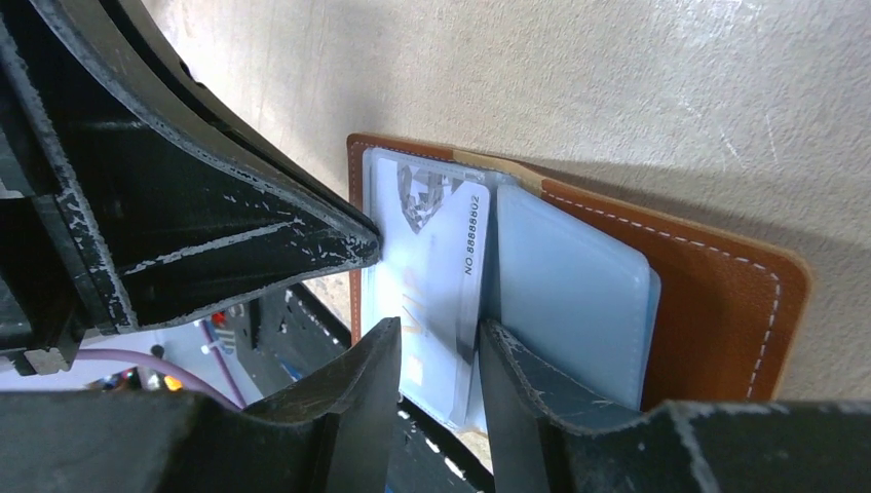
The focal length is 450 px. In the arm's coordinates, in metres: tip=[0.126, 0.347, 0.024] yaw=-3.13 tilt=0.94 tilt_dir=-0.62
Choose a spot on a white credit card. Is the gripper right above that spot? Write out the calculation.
White credit card: at (424, 194)
Where the gripper would land: (448, 327)
Error right in the image ≈ -0.011 m
Error up in the image ≈ 0.044 m
Image right, in the arm's axes = (cos(yaw), sin(yaw)) = (cos(-3.13), sin(-3.13)) = (-1.000, -0.012)
Image up, in the arm's axes = (-sin(yaw), cos(yaw)) = (0.012, -1.000)
Move = error right * image right + error up * image up = -0.011 * (-1.000, -0.012) + 0.044 * (0.012, -1.000) = (0.012, -0.044) m
New position = tip + move = (0.126, 0.347) + (0.012, -0.044) = (0.138, 0.303) m
Distance to move = sqrt(0.012^2 + (-0.044)^2) = 0.046 m
Lined up (within 0.02 m)? 0.046 >= 0.02, so no
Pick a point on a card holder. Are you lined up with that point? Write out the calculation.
Card holder: at (735, 281)
Where the gripper would land: (448, 327)
Error right in the image ≈ 0.077 m
Error up in the image ≈ 0.037 m
Image right, in the arm's axes = (cos(yaw), sin(yaw)) = (cos(-3.13), sin(-3.13)) = (-1.000, -0.012)
Image up, in the arm's axes = (-sin(yaw), cos(yaw)) = (0.012, -1.000)
Move = error right * image right + error up * image up = 0.077 * (-1.000, -0.012) + 0.037 * (0.012, -1.000) = (-0.077, -0.038) m
New position = tip + move = (0.126, 0.347) + (-0.077, -0.038) = (0.049, 0.309) m
Distance to move = sqrt((-0.077)^2 + (-0.038)^2) = 0.086 m
Lined up (within 0.02 m)? 0.086 >= 0.02, so no
